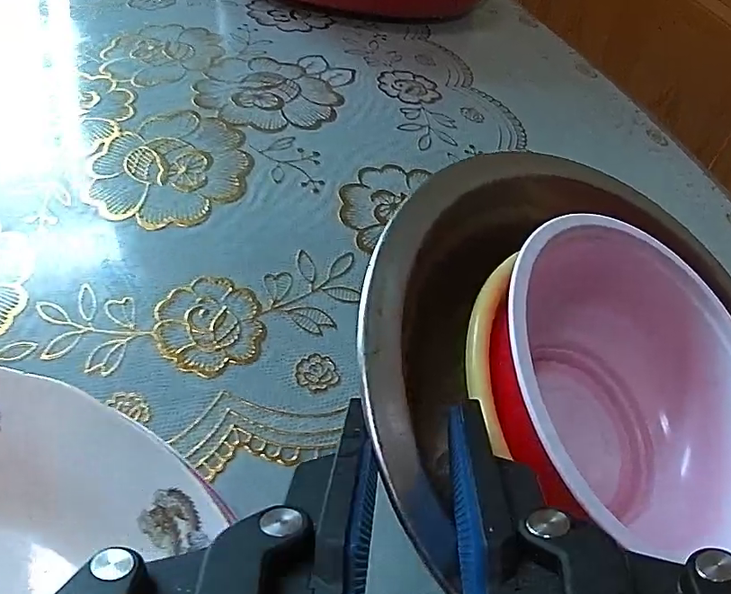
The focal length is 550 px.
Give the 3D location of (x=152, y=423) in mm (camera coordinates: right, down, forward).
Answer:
(-93, 55, 224)

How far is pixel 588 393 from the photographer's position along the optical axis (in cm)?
17.3

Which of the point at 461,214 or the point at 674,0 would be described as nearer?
the point at 461,214

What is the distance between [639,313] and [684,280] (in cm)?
2.0

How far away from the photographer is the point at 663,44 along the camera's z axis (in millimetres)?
1143

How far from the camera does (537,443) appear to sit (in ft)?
0.361

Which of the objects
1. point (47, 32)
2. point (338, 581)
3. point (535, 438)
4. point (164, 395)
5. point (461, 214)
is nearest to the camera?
point (338, 581)

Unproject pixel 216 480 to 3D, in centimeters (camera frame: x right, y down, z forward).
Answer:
(-6.3, 7.6, 21.6)

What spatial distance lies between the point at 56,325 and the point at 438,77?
14.98 inches

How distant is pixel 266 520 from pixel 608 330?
0.140 metres

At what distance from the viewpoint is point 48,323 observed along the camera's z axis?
242 millimetres

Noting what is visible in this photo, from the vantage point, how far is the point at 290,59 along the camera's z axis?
44.1 centimetres

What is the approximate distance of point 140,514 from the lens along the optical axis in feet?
0.512

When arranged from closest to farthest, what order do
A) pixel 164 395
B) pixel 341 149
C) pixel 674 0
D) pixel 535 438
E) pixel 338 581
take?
pixel 338 581 < pixel 535 438 < pixel 164 395 < pixel 341 149 < pixel 674 0

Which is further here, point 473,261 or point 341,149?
point 341,149

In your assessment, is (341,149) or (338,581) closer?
(338,581)

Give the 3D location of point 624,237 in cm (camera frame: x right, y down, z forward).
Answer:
(8.2, -1.8, 16.1)

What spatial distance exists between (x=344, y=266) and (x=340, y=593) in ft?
0.786

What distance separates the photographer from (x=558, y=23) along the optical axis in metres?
1.445

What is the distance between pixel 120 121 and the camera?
1.142ft

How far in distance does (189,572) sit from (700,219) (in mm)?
476

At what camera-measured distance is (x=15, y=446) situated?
16.0 cm

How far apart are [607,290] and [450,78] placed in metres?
0.360
